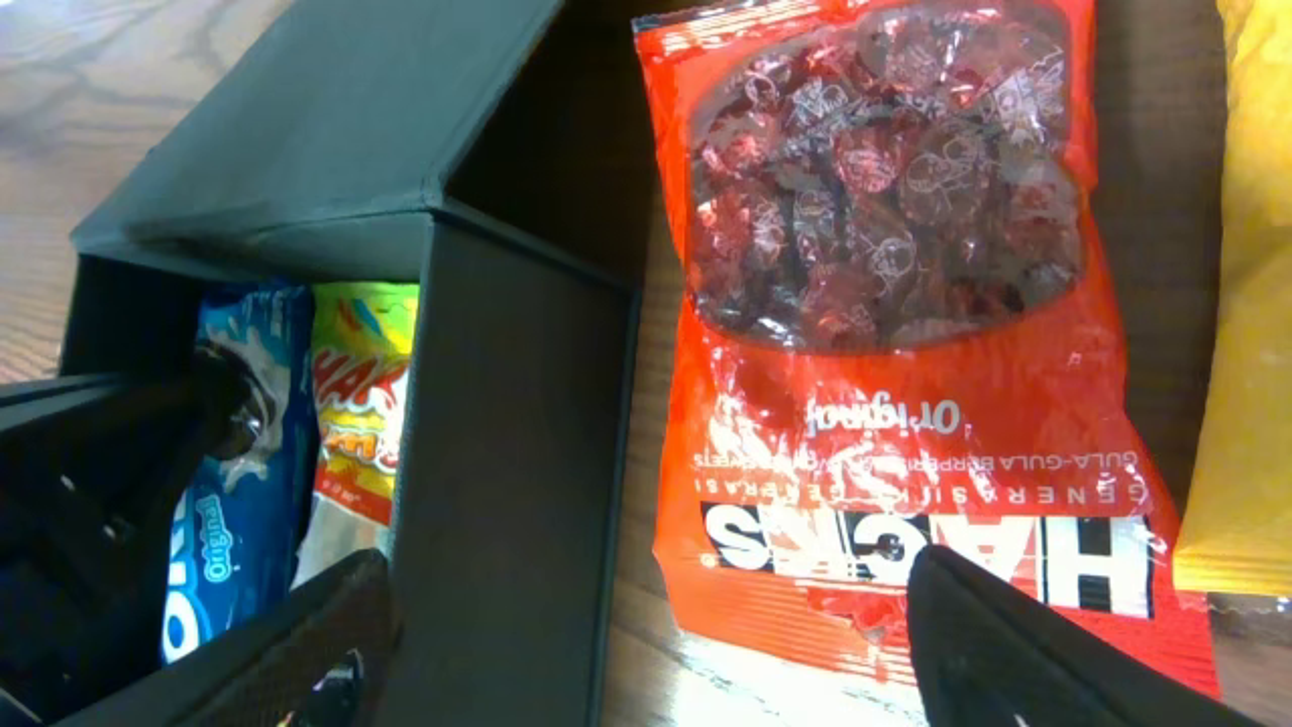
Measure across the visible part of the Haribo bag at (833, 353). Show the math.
Real size ≈ 8.9 cm
Opposite edges: (677, 360), (1121, 342)
Size in pixels = √((1121 - 677)² + (360 - 342)²) = 444 px
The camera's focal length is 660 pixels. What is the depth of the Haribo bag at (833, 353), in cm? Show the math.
Depth = focal length × real size / size in pixels = 660 × 8.9 / 444 = 13.2 cm
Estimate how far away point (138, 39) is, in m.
0.44
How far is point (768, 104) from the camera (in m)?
0.15
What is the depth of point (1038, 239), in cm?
12.5
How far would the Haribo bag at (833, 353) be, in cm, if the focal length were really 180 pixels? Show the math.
Depth = focal length × real size / size in pixels = 180 × 8.9 / 444 = 3.6 cm
